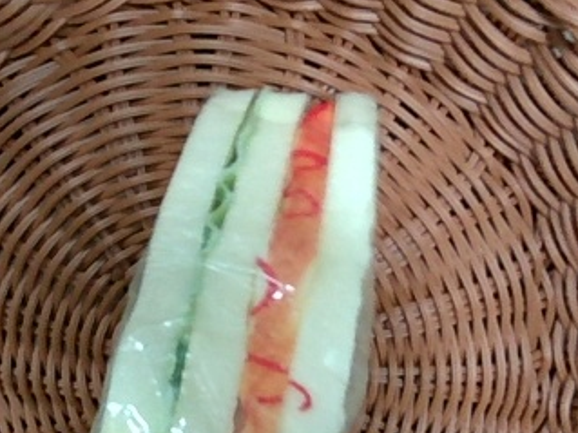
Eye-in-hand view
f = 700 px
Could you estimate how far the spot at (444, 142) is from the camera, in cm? About 21.2 cm from the camera.
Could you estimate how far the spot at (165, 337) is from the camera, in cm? About 14.1 cm from the camera.
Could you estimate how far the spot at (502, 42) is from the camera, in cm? About 18.4 cm from the camera.
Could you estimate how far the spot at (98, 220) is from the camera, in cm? About 21.6 cm from the camera.
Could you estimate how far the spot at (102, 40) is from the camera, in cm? About 20.7 cm from the camera.
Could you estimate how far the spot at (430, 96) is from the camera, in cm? About 21.5 cm from the camera.
